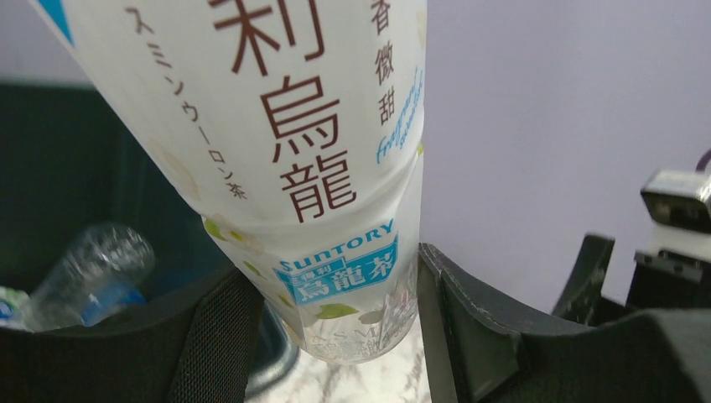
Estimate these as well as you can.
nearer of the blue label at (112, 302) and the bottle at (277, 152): bottle
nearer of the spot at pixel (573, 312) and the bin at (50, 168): spot at pixel (573, 312)
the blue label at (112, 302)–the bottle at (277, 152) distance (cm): 33.1
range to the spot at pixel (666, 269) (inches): 10.5
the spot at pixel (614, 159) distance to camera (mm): 614
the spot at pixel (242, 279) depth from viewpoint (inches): 4.3
